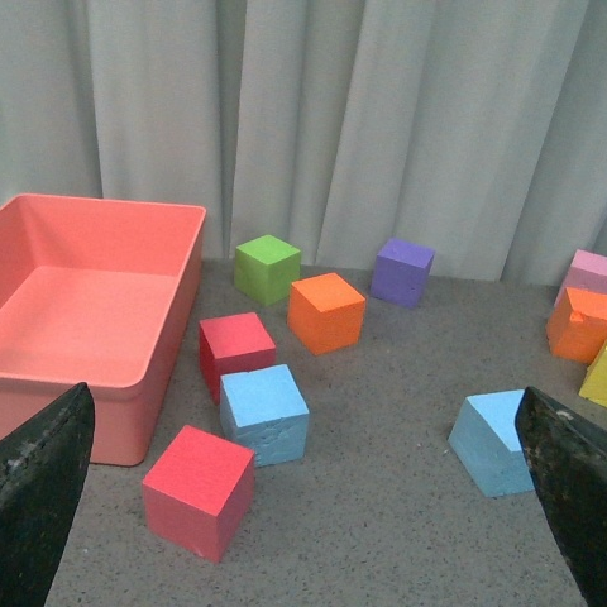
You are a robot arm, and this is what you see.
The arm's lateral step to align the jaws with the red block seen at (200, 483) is 4.7 cm to the left.
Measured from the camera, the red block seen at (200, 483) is 34.1 cm away.
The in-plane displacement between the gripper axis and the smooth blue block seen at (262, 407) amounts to 0.4 cm to the left and 20.4 cm down.
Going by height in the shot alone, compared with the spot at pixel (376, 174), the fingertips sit lower.
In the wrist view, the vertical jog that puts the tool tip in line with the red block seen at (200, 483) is 20.5 cm down.
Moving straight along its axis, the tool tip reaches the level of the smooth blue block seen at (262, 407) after 23.5 cm.
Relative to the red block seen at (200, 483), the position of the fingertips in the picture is higher.
